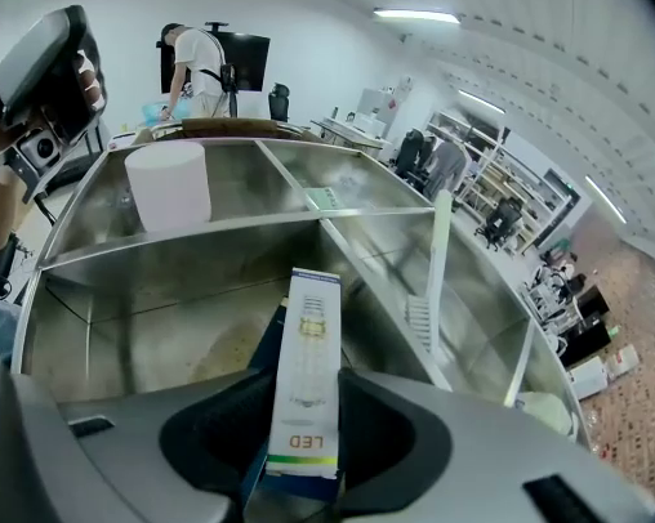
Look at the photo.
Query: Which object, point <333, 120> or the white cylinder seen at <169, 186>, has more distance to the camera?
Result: Farther: point <333, 120>
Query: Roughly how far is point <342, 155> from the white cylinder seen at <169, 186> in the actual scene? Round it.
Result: Just about 30 cm.
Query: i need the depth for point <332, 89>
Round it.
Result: It's roughly 247 cm from the lens.
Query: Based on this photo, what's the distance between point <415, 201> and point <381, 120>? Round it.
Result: roughly 346 cm
